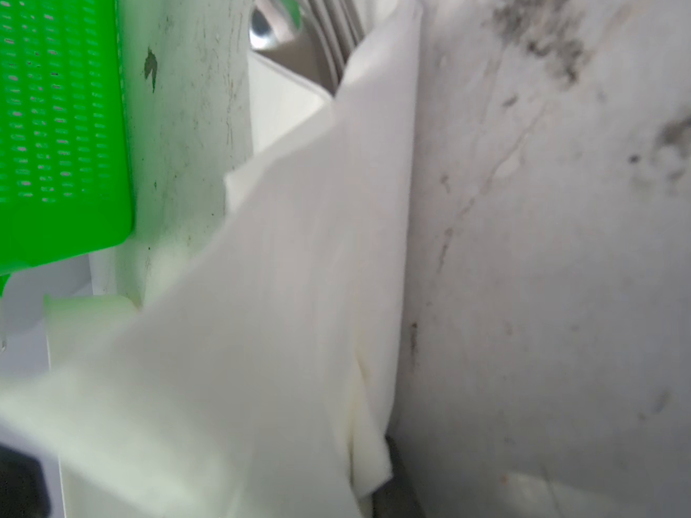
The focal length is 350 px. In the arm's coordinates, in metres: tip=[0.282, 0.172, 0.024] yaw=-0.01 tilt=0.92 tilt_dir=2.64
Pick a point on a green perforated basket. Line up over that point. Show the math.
Green perforated basket: pixel (21, 8)
Going straight down, the gripper lands at: (377, 440)
Offset right in the image: about -0.268 m
Offset up in the image: about 0.192 m
Image right, in the arm's axes = (cos(yaw), sin(yaw)) = (cos(-0.01), sin(-0.01)) = (1.000, -0.010)
Image up, in the arm's axes = (-sin(yaw), cos(yaw)) = (0.010, 1.000)
Move = offset right * image right + offset up * image up = -0.268 * (1.000, -0.010) + 0.192 * (0.010, 1.000) = (-0.266, 0.195) m
Goal = tip + move = (0.282, 0.172) + (-0.266, 0.195) = (0.016, 0.367) m
Distance to move = sqrt((-0.266)^2 + 0.195^2) = 0.330 m
Already lined up (within 0.02 m)? 0.330 >= 0.02, so no
